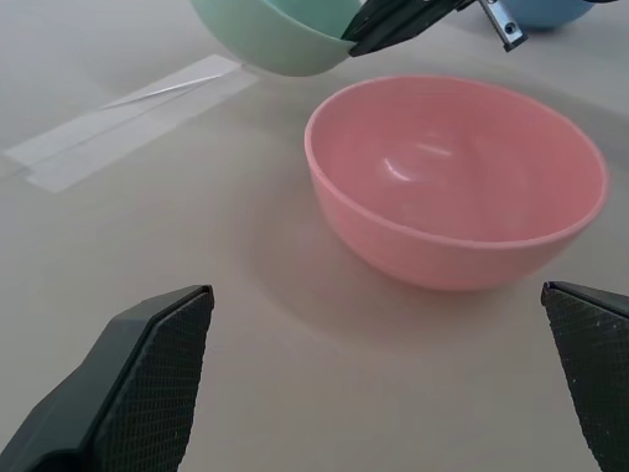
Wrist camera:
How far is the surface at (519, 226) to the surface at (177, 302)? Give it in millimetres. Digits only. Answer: 204
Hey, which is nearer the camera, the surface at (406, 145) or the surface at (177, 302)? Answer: surface at (177, 302)
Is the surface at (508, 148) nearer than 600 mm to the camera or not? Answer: Yes
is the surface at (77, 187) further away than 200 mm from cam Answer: Yes
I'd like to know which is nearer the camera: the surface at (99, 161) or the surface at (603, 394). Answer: surface at (603, 394)
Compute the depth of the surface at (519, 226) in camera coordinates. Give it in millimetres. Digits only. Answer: 245
